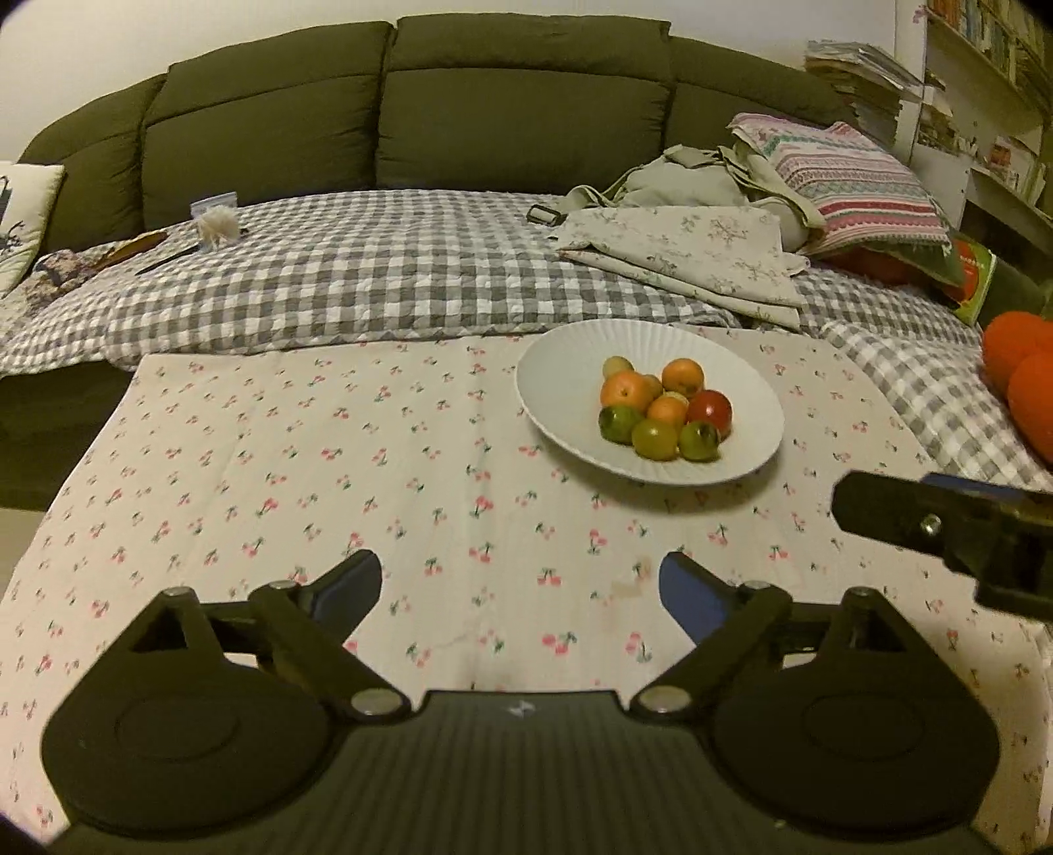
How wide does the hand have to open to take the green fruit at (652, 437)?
3.2cm.
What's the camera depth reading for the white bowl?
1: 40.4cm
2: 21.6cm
1
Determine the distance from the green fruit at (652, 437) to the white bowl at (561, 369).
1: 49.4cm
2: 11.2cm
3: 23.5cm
2
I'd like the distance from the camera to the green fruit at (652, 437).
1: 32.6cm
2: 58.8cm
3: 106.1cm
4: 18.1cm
1
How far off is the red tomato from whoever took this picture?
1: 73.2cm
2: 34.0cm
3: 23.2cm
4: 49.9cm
2
